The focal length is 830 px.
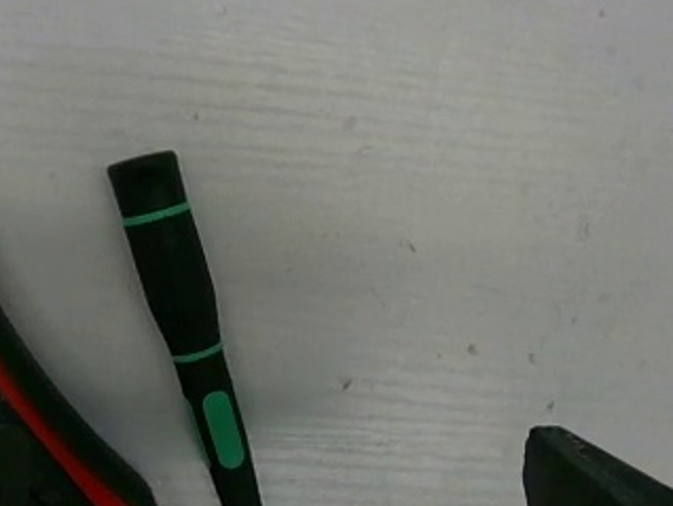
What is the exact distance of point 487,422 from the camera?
0.744 ft

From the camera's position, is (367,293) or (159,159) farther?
(367,293)

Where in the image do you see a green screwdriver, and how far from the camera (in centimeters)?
[191, 341], 19.5 centimeters

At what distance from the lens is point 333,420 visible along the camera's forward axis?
8.51 inches

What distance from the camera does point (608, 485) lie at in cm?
10.8

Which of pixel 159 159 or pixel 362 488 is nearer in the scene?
pixel 159 159

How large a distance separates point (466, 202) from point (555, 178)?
26 mm

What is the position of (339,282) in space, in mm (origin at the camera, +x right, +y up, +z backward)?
(1, -8, -214)

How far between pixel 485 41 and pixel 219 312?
0.10 meters

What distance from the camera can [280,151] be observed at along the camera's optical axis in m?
0.21

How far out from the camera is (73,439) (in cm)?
18.7

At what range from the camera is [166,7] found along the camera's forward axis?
0.655 ft

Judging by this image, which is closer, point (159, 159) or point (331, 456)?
point (159, 159)

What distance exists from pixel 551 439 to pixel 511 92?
11.2 centimetres

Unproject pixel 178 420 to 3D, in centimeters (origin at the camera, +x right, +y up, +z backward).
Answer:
(-4.0, -4.3, -20.6)

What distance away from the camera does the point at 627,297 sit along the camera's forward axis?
0.768 ft

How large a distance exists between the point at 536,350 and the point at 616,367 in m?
0.03

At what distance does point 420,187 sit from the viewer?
0.713 ft
